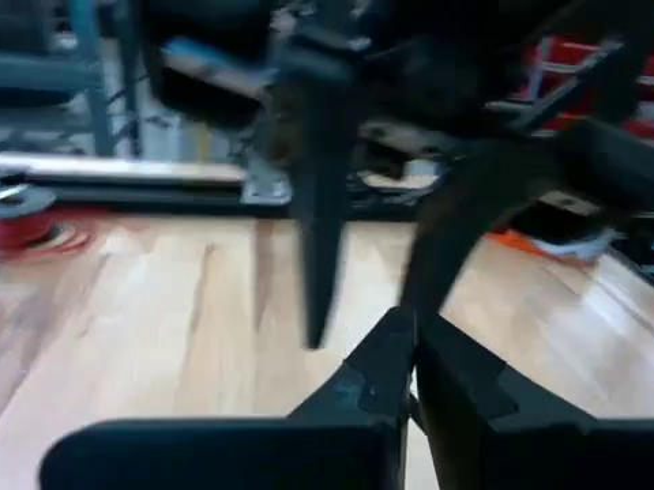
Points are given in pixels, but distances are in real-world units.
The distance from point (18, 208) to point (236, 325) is 245 mm.
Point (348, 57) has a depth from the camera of 141 mm.
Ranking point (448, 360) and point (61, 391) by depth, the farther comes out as point (61, 391).
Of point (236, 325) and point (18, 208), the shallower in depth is point (236, 325).
